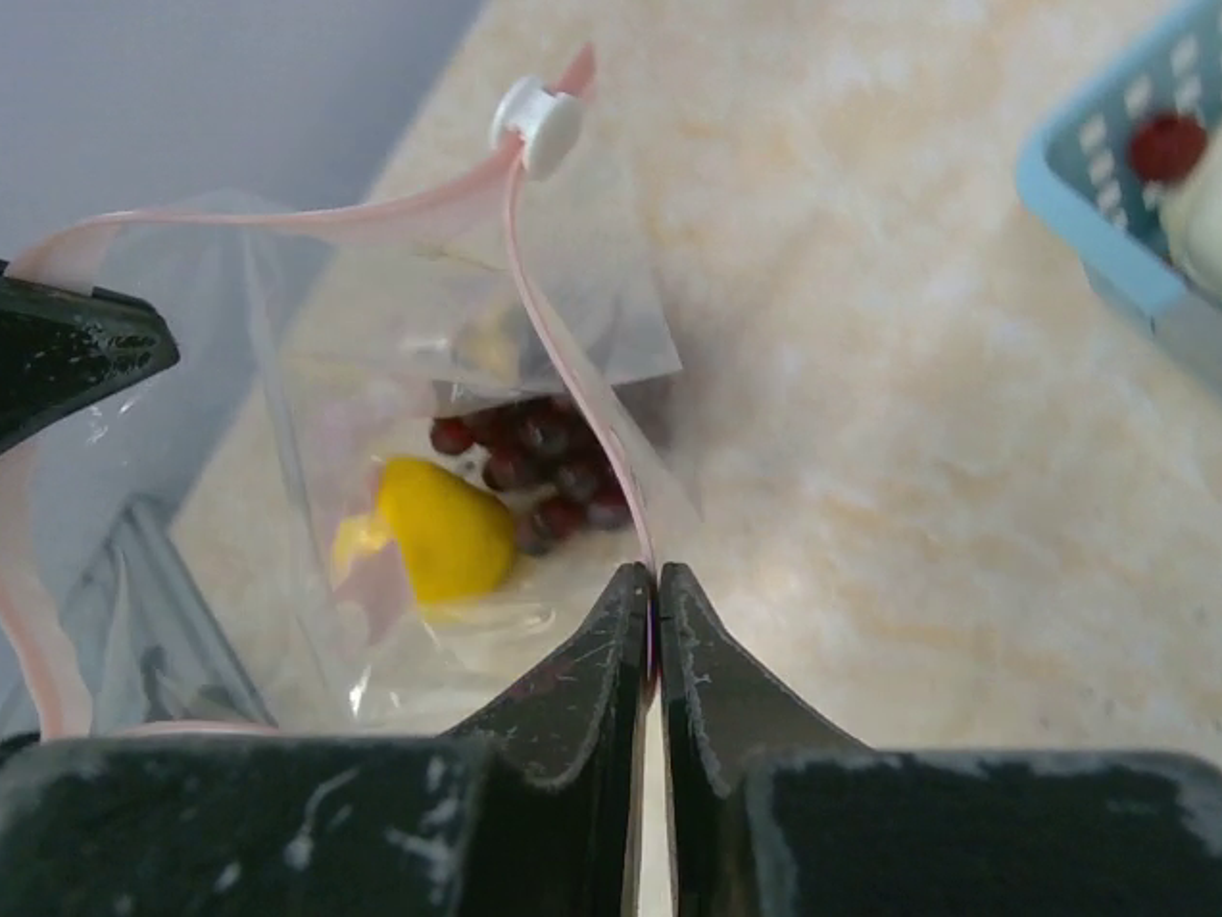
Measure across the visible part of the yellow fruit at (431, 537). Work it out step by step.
True span: about 5.2 cm
Opposite edges: (409, 581), (462, 476)
Span in pixels = sqrt((462 - 409)^2 + (581 - 476)^2) = 118 px
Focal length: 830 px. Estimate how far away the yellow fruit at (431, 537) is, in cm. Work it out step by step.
Depth = focal length * true span / span in pixels = 830 * 5.2 / 118 = 36.6 cm
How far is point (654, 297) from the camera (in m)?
0.402
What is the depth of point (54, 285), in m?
0.169
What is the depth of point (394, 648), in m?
0.424
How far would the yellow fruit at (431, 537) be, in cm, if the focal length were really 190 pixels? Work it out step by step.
Depth = focal length * true span / span in pixels = 190 * 5.2 / 118 = 8.4 cm
